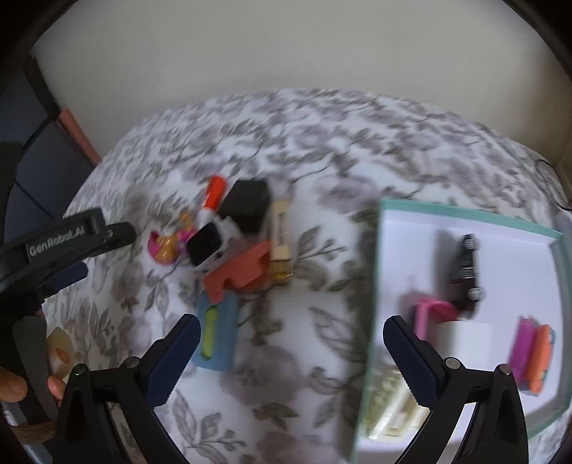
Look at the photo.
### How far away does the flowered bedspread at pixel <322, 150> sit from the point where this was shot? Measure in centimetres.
About 26.1 centimetres from the camera.

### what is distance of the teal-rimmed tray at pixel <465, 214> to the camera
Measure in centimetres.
I'd estimate 16.1 centimetres.

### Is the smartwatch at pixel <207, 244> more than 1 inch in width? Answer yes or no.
Yes.

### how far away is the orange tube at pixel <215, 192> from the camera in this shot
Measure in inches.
Roughly 9.3 inches.

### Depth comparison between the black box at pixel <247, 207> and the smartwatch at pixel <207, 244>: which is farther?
The farther one is the black box.

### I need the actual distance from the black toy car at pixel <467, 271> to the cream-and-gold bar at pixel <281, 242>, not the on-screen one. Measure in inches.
Straight line: 6.2 inches.

